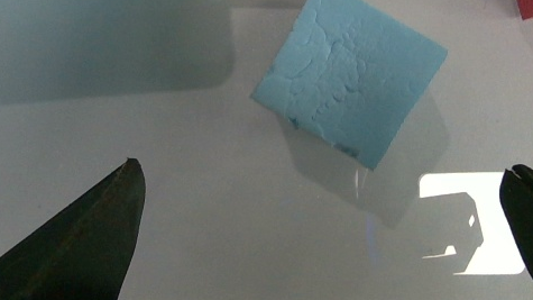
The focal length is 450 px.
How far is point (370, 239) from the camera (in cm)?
24.2
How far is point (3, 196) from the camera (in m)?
0.264
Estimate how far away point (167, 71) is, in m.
0.257
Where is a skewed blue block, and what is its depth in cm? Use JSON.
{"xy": [350, 78], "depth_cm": 18.3}
